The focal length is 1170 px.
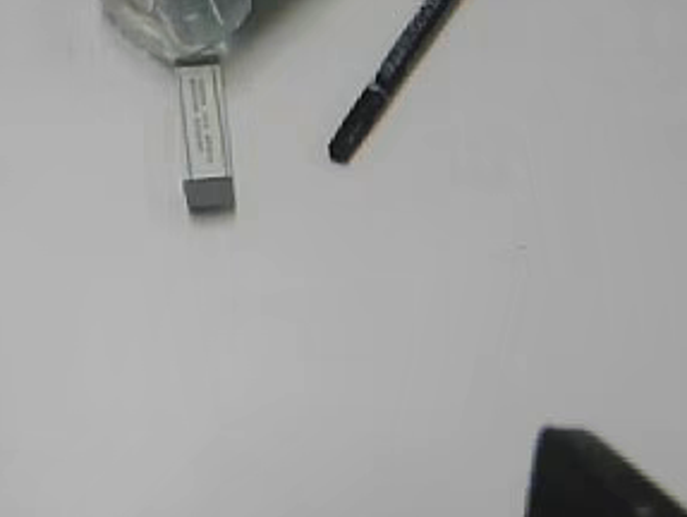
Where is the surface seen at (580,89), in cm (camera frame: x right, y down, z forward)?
(7.9, -5.7, 40.2)

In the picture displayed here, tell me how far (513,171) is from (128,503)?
16.1 centimetres

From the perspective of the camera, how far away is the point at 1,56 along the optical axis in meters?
0.394

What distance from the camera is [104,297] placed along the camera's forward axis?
0.352 metres

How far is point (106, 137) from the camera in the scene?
380 millimetres

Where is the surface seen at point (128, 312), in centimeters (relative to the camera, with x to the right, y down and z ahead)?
(-6.5, 1.6, 35.0)

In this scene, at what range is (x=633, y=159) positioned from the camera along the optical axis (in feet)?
1.277

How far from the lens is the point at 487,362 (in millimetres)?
350

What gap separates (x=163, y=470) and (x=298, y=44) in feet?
0.517

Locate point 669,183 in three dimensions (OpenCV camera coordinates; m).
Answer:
(0.103, -0.024, 0.386)

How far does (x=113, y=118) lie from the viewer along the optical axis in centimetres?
38.4

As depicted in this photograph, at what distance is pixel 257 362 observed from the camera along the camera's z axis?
13.58 inches

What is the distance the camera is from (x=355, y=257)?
36.4 cm

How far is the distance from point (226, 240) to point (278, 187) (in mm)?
26

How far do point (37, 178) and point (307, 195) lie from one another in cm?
8.7

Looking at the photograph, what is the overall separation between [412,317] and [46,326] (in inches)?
4.32

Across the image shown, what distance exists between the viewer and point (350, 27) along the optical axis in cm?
40.9

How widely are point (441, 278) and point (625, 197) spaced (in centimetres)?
6.7
